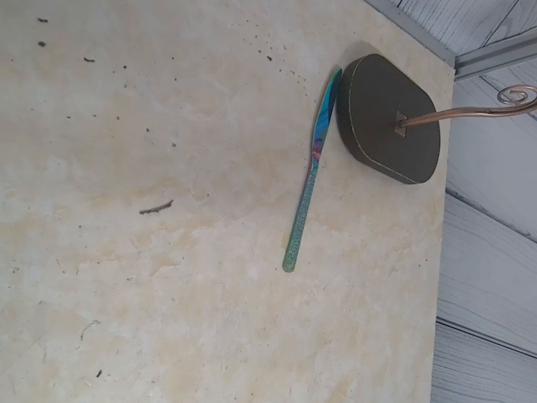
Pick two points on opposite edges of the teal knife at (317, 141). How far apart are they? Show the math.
True span ≈ 21.8 cm
Endpoints: (286, 271), (335, 71)
Span in pixels = √((335 − 286)² + (271 − 71)²) = 206 px
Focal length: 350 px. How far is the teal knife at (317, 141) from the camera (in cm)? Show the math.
Depth = focal length × true span ÷ span in pixels = 350 × 21.8 ÷ 206 = 37.0 cm
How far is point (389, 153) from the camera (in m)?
0.444
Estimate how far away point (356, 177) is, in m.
0.438
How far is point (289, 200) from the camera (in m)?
0.369
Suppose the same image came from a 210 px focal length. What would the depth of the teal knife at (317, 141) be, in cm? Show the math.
Depth = focal length × true span ÷ span in pixels = 210 × 21.8 ÷ 206 = 22.2 cm
